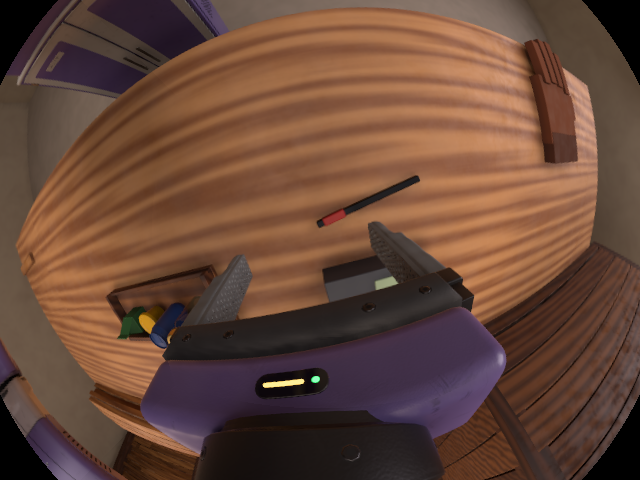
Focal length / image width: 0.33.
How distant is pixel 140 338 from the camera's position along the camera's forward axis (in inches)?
13.63

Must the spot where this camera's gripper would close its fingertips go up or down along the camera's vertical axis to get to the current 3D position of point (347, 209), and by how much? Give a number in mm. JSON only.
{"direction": "up", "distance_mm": 55}

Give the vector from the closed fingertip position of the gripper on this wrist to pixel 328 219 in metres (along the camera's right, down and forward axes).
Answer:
(0.023, -0.040, 0.133)

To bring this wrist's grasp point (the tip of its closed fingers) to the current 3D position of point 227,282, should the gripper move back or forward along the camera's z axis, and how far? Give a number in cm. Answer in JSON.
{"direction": "back", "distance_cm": 4.8}

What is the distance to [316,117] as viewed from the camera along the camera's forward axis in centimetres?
27.8

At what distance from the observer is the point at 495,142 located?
29.4 cm

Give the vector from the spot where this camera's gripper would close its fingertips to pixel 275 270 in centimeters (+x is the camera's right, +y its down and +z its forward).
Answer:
(-6.5, 4.2, 17.0)

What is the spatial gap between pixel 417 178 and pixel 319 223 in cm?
17.2

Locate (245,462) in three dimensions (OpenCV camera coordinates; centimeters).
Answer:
(-1.3, 3.8, 2.0)

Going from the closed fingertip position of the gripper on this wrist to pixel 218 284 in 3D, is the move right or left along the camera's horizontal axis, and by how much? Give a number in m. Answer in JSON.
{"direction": "left", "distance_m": 0.058}

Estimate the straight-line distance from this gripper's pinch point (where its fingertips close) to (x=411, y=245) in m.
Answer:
0.092

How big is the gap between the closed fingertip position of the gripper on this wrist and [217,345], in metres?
0.128

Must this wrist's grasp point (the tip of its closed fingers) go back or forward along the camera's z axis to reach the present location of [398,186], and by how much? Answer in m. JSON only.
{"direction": "forward", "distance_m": 0.123}

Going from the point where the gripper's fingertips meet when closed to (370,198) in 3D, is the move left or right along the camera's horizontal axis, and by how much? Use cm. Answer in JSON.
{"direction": "right", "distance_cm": 8.7}

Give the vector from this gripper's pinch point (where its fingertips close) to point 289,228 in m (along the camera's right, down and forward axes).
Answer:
(-0.037, -0.028, 0.147)

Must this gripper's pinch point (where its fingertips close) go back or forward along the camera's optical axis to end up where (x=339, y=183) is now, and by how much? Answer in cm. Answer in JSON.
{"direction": "forward", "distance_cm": 12.8}

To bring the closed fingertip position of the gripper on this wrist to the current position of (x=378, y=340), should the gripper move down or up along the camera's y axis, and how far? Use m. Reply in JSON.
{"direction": "down", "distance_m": 0.017}

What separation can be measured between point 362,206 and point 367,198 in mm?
14

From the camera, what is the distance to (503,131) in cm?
28.5
